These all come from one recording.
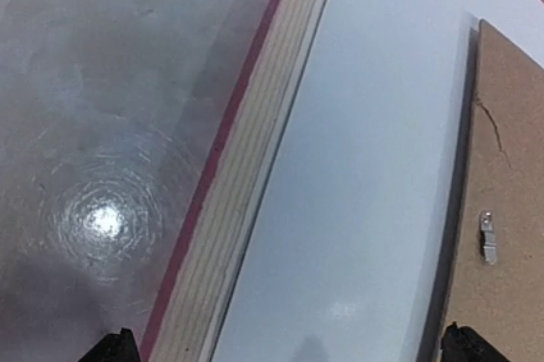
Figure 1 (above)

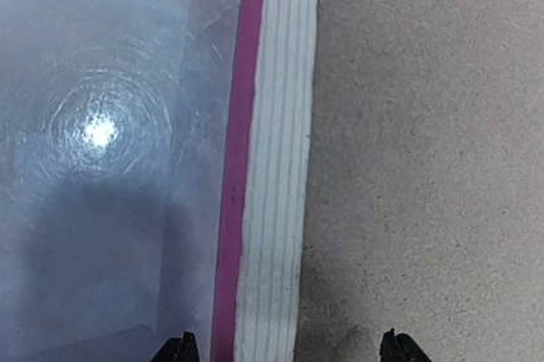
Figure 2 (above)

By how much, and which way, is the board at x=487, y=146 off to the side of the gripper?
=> right by 67 mm
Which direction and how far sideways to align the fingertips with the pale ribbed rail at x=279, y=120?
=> left by 2 mm
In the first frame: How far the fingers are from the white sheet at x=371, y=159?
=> roughly 111 mm
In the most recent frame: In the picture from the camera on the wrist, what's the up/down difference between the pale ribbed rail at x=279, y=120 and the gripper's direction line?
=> up by 46 mm
